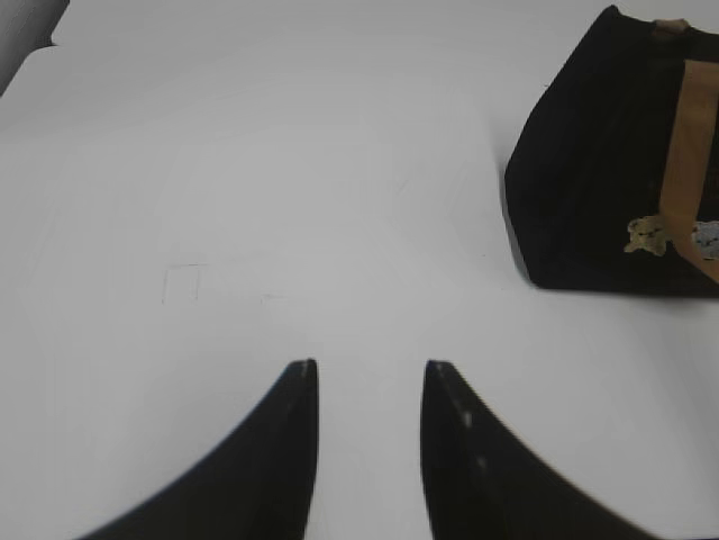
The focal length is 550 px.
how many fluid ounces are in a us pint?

16 fluid ounces

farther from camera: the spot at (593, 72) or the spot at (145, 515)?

spot at (593, 72)

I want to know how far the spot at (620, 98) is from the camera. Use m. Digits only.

0.270

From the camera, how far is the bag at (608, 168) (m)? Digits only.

0.288

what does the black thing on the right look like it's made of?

it looks like it's made of fabric.

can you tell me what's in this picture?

a black bag-like item with a tan strap sits at the right of a mostly bare white surface, with two dark gripper fingers at the bottom.

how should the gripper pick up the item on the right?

pinch a fold of it or its strap gently, since it looks soft and could change shape when squeezed.

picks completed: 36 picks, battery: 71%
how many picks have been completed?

36 picks

